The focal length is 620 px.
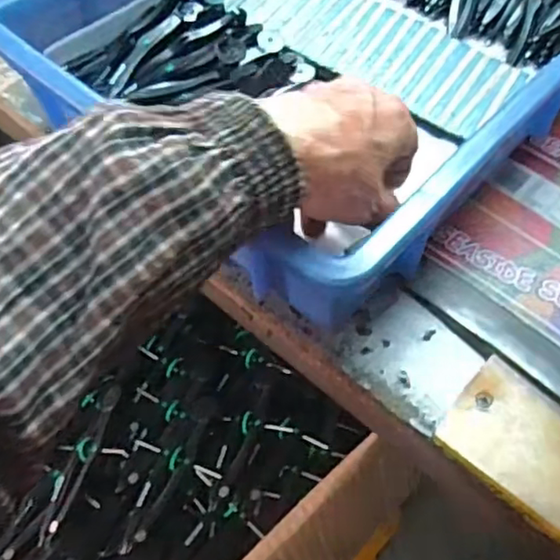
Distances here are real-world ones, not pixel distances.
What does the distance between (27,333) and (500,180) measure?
30.5cm

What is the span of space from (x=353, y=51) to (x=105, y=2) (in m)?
0.171

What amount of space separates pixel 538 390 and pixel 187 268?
19.4 cm

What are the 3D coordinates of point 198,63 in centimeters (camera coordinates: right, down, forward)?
(-5.2, -14.0, 39.9)

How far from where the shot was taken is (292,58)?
1.377 ft

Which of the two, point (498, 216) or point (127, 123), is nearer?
point (127, 123)

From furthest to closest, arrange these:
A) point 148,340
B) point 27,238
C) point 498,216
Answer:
point 148,340 > point 498,216 > point 27,238

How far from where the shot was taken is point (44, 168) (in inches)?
7.75

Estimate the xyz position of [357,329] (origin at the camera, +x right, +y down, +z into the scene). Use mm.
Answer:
(42, 27, 331)

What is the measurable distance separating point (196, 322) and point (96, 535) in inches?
7.01

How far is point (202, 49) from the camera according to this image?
40.4 cm

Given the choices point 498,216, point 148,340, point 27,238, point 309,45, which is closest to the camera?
point 27,238

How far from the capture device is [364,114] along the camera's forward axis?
0.841 ft

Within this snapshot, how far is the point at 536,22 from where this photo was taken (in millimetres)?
445

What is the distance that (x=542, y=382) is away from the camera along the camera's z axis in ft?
1.004

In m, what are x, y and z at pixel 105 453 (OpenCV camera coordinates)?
(-0.128, 0.128, 0.469)

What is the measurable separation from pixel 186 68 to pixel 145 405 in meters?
0.258

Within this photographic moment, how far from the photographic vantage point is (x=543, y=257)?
35.3cm

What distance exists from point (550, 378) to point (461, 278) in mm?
73

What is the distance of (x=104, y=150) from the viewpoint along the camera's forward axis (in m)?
0.193

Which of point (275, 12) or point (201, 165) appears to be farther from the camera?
point (275, 12)

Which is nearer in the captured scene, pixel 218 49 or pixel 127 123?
pixel 127 123

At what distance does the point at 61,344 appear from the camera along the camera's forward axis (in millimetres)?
196
